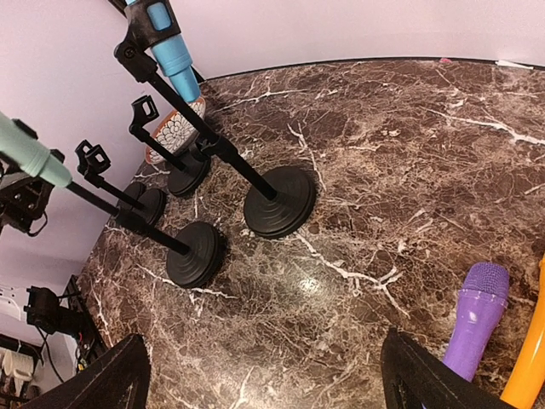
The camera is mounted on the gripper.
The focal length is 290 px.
Euclidean distance, fingertips → the teal microphone at (x=35, y=159)?
(a) 25.9 centimetres
(b) 49.2 centimetres
(c) 13.6 centimetres
(d) 7.1 centimetres
=> (a) 25.9 centimetres
